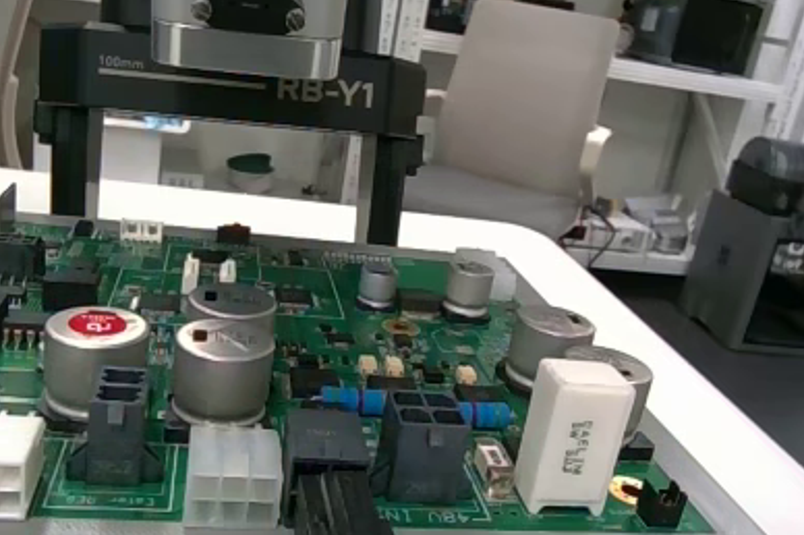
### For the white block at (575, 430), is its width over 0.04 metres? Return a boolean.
False

